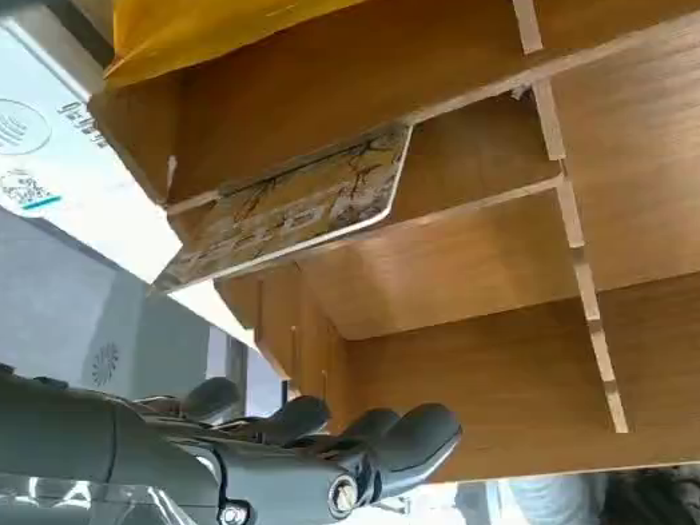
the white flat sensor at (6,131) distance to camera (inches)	7.7
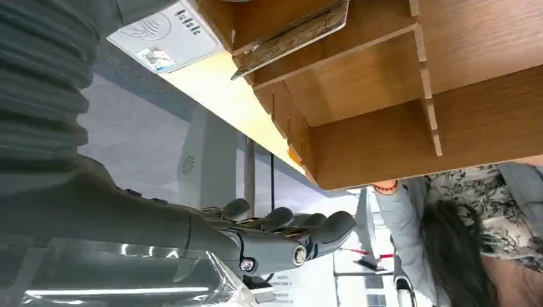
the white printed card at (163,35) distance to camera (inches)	8.5
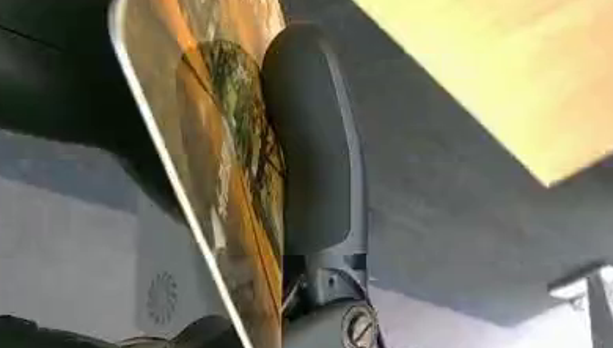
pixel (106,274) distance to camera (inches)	80.1
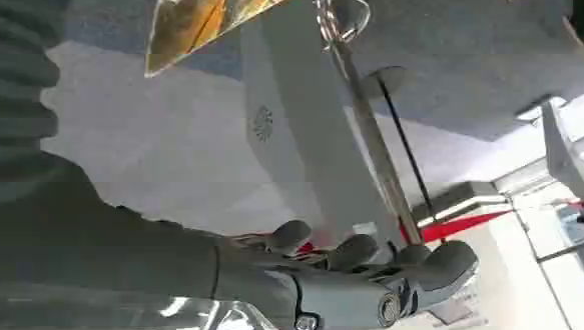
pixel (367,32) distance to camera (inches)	68.9
